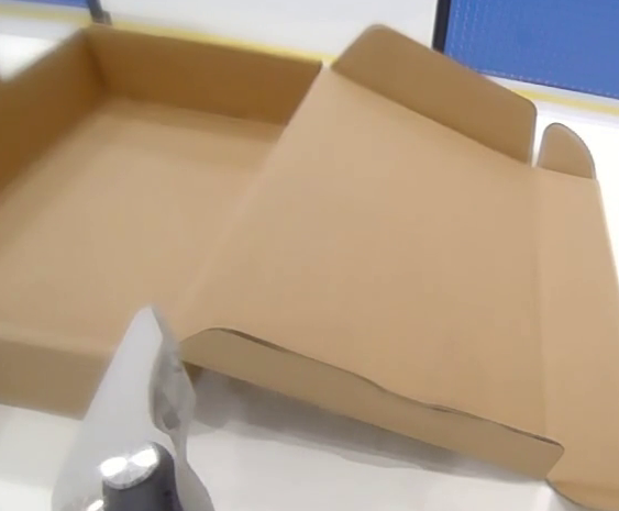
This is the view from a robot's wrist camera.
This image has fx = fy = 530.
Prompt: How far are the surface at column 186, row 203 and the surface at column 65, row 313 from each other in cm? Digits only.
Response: 11.9

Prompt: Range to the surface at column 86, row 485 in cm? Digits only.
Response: 8.8

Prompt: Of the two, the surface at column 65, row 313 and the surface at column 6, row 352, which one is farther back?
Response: surface at column 65, row 313

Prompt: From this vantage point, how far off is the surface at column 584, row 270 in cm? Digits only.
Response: 37.0

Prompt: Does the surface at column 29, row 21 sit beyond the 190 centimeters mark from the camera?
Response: Yes

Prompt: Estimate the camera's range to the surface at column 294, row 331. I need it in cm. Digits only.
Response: 28.3

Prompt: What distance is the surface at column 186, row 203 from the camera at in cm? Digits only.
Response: 44.0

